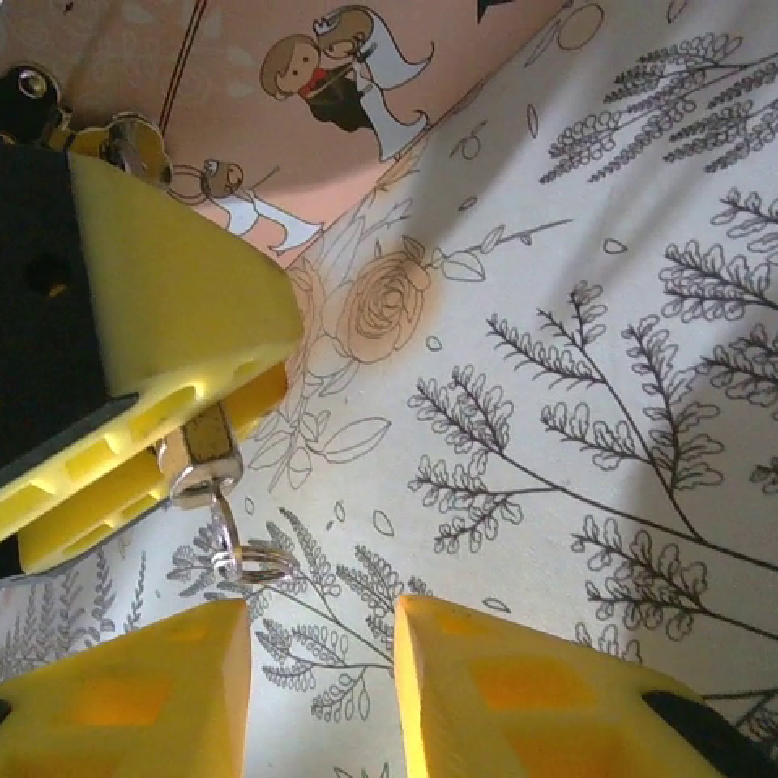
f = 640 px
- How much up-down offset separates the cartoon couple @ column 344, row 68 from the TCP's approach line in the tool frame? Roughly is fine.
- up by 8 cm
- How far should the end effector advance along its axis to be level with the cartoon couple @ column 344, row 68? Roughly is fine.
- ~8 cm
